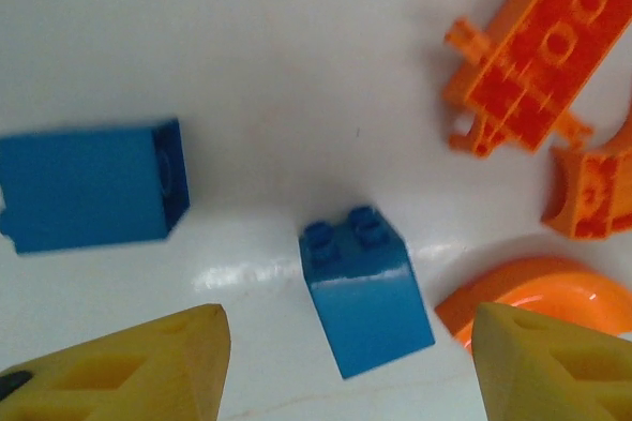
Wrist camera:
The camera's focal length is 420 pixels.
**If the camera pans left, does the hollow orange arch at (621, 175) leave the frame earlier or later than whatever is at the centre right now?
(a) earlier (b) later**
a

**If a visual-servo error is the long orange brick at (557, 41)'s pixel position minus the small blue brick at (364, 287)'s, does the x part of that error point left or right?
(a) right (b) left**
a

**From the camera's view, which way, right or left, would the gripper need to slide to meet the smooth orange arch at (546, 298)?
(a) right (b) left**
a

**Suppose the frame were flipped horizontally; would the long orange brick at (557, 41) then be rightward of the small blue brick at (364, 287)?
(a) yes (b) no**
b

